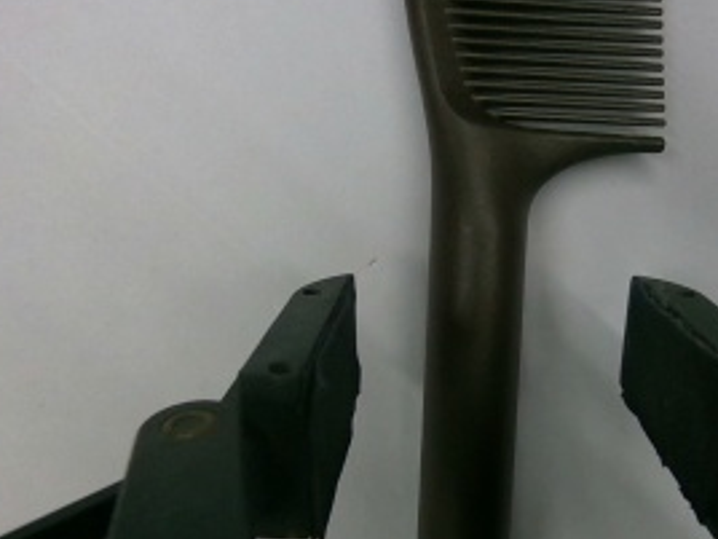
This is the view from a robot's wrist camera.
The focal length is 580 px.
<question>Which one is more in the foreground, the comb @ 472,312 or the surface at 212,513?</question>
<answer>surface at 212,513</answer>
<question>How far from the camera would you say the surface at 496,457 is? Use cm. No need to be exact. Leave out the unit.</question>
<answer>9</answer>
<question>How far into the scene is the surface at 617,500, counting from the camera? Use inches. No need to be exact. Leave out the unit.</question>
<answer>5</answer>
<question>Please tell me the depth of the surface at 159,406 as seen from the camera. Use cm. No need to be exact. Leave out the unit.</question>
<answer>13</answer>
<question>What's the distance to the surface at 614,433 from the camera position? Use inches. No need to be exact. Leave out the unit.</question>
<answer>5</answer>
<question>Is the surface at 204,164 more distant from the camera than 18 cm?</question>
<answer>no</answer>
